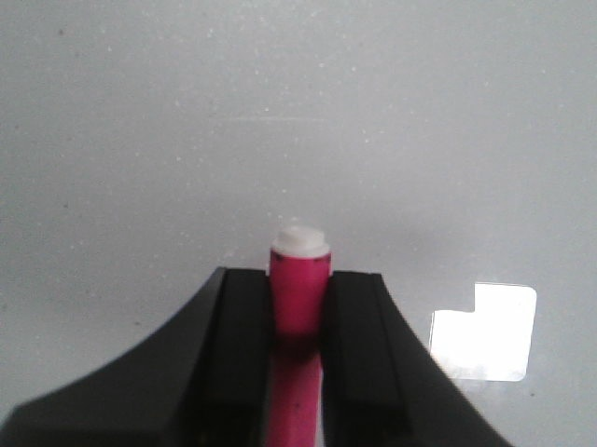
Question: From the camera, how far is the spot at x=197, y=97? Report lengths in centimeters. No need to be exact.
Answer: 13 centimeters.

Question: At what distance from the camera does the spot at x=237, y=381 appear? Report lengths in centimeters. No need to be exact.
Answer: 8 centimeters.

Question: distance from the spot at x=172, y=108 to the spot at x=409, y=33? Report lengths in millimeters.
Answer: 70 millimeters.

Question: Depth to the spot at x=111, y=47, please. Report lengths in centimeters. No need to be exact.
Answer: 13 centimeters.

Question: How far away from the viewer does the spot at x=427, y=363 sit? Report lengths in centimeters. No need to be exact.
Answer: 8 centimeters.

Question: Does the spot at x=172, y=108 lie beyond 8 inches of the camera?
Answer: No.

